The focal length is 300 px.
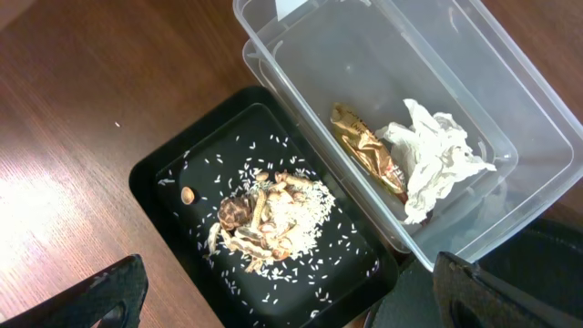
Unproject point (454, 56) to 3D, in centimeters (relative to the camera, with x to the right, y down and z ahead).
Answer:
(18.4, -12.3, 33.4)

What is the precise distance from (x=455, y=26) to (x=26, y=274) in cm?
56.0

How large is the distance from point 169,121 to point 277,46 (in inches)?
6.41

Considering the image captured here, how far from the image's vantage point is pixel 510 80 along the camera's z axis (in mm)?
283

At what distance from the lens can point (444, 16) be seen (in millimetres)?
304

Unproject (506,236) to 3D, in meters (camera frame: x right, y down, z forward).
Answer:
(0.182, 0.061, 0.250)

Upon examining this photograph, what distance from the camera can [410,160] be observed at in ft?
1.04

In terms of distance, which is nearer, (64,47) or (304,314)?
(304,314)

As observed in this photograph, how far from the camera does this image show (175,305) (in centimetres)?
34.9

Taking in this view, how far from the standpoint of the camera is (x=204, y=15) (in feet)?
1.23

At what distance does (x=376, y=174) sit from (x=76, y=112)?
1.227 ft

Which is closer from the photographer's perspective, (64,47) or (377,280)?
(377,280)

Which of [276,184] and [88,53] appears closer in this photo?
[276,184]

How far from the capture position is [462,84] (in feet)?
1.17

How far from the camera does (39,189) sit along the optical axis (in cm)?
35.9

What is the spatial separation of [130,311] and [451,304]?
3.68 inches

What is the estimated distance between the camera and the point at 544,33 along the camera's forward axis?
0.38m

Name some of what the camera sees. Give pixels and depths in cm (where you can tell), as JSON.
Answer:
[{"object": "white tissue", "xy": [437, 155], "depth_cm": 31.3}, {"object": "foil wrapper", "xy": [364, 150], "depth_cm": 33.2}, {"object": "clear tub", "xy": [474, 101]}]
